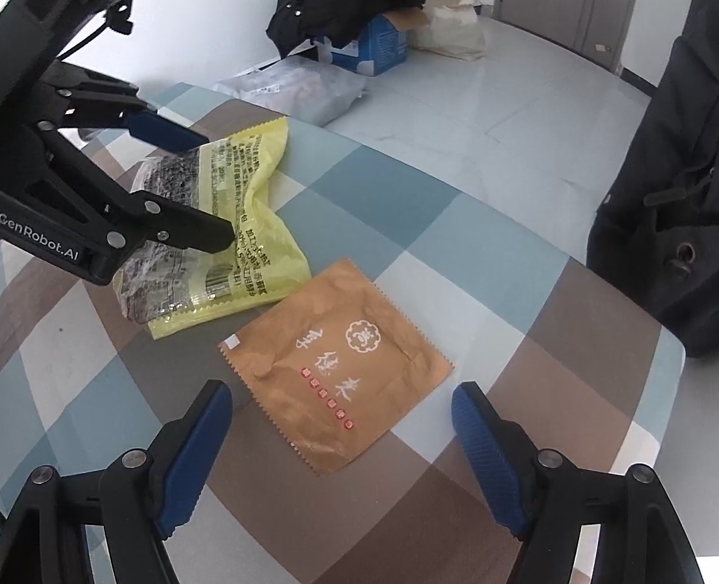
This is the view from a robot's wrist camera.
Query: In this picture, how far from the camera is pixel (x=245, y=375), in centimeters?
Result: 12.0
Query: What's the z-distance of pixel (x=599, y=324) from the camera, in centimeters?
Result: 13.1
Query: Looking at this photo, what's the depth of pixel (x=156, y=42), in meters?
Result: 0.697
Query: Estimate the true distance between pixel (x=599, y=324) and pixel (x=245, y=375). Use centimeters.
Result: 14.9
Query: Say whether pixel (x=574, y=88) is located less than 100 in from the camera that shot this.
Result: yes
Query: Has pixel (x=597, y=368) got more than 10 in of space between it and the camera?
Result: no
